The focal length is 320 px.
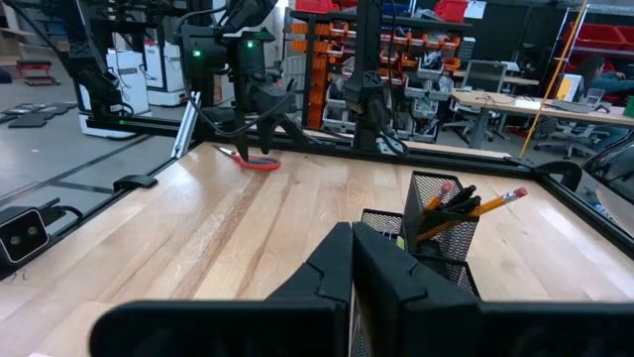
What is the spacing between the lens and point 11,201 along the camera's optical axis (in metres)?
1.887

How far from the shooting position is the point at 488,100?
217.2 cm

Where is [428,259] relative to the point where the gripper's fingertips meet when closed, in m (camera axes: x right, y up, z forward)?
(0.104, -0.064, 0.225)

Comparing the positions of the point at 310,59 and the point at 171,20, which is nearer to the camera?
the point at 310,59

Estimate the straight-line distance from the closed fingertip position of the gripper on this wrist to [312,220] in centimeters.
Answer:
35.2

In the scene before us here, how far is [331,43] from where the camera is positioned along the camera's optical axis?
2339mm

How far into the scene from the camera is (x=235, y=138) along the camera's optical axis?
558 millimetres

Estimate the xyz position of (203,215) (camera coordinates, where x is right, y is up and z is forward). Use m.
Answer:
(-0.160, -0.050, 0.443)

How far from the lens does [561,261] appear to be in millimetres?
419

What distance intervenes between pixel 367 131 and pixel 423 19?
166.6 cm

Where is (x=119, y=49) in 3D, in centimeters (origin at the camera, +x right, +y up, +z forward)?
(-187.3, 122.6, 297.9)

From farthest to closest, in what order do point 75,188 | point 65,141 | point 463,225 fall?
point 65,141
point 75,188
point 463,225

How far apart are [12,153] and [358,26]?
3148 millimetres

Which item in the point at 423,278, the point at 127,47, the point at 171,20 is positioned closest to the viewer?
the point at 423,278

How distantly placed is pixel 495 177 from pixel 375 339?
701 mm

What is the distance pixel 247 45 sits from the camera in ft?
1.699

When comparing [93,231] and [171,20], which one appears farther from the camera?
[171,20]

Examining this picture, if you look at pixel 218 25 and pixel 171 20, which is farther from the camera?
pixel 171 20

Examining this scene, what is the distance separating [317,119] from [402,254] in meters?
2.514

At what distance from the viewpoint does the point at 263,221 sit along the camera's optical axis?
17.49 inches

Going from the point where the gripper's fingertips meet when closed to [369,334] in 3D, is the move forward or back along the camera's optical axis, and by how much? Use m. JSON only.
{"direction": "back", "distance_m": 0.027}

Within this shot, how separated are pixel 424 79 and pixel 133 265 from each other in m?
2.078

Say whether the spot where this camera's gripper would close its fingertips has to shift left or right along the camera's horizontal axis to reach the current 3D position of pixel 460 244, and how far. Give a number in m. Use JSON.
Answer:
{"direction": "right", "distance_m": 0.128}

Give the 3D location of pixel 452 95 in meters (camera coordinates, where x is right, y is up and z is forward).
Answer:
(0.915, 0.577, 2.193)

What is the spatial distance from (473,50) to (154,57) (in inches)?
135.74

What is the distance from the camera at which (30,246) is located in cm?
33.1

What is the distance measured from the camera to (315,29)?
2.373 m
